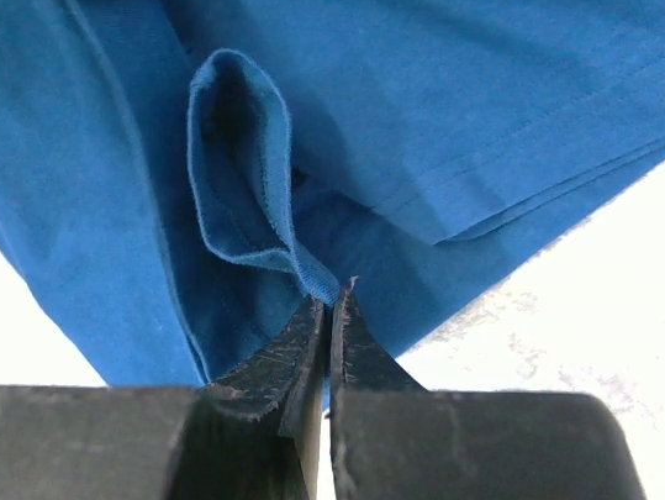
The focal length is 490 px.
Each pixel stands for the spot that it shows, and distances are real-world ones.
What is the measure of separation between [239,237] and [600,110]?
5.27 inches

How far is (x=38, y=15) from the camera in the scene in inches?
7.60

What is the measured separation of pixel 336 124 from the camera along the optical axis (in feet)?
0.61

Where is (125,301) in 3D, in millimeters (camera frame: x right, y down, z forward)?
(-92, 23, 219)

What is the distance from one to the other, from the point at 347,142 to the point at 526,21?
7.5 cm

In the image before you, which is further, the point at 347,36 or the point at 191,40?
the point at 191,40

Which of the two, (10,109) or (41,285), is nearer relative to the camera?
(10,109)

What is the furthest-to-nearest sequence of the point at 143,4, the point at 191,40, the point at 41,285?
the point at 41,285 > the point at 191,40 > the point at 143,4

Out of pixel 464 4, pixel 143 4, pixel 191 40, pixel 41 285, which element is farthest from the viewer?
pixel 41 285

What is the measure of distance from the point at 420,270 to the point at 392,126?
0.196ft

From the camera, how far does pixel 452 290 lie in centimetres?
19.7

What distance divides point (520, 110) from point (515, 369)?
0.10 m

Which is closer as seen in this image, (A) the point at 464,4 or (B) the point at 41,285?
(A) the point at 464,4

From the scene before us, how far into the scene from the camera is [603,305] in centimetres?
18.2

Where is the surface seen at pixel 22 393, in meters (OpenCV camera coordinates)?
(-0.022, 0.010, 0.035)

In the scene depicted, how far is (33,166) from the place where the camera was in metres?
0.23

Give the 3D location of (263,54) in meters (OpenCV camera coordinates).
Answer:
(-0.027, -0.077, 0.191)

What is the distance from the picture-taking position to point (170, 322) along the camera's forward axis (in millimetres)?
204

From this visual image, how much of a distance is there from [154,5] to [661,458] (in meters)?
0.27

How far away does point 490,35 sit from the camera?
166mm

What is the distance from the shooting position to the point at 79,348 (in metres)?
0.24

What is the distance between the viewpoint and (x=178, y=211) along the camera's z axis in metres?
0.20

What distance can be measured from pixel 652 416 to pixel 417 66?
0.16 metres
